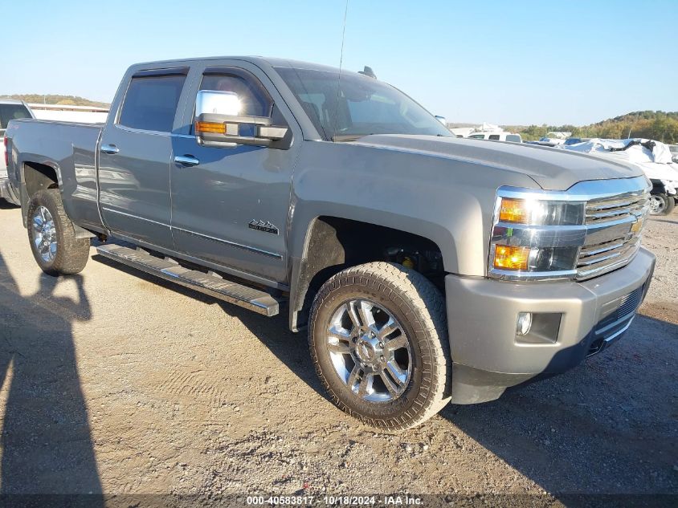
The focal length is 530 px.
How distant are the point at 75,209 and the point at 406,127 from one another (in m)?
3.27

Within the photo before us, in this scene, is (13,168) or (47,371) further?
(13,168)

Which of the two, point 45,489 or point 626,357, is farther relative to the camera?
point 626,357

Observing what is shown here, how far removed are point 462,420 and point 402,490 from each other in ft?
2.55

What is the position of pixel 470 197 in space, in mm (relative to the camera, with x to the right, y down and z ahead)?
(616, -268, 2473)

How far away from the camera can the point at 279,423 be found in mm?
2984

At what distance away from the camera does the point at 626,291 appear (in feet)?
9.07

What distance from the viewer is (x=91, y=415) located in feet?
9.71

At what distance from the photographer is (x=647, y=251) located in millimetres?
3451

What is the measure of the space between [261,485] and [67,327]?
8.24ft

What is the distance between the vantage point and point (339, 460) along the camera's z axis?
2686mm

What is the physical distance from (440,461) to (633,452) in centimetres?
106

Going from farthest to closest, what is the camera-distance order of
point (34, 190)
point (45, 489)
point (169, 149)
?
point (34, 190) → point (169, 149) → point (45, 489)

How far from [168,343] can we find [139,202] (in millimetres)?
1172

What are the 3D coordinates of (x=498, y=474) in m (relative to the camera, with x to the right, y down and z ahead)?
(0.79, 1.10, 2.62)

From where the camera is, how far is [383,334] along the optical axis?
286 cm

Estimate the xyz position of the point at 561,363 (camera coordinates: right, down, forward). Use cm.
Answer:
(107, 53, 254)

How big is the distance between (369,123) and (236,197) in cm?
107

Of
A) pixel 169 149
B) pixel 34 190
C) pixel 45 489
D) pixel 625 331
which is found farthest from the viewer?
pixel 34 190

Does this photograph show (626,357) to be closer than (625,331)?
No

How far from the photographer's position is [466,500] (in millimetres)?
2432

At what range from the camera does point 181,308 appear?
15.6 feet

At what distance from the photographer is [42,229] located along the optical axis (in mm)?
5541
